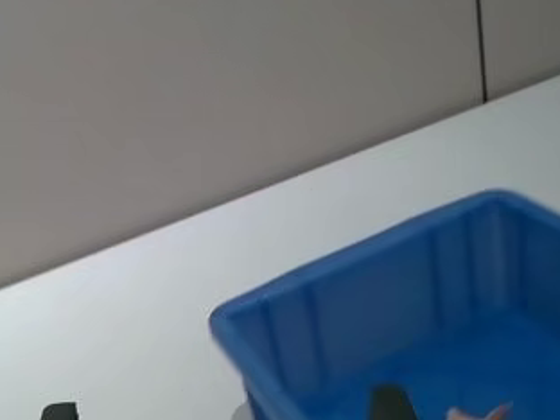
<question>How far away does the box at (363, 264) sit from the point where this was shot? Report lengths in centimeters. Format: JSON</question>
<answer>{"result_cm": 34.9}</answer>
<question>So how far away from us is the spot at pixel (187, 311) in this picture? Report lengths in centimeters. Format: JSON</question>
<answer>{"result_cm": 45.0}</answer>
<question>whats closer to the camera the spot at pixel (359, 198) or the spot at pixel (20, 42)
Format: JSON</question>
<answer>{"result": "spot at pixel (20, 42)"}</answer>
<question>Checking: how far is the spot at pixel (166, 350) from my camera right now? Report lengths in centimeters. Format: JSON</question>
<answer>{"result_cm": 42.1}</answer>
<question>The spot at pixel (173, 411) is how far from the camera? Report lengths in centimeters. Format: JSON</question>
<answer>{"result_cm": 38.0}</answer>
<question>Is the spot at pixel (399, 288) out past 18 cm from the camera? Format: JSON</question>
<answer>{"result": true}</answer>
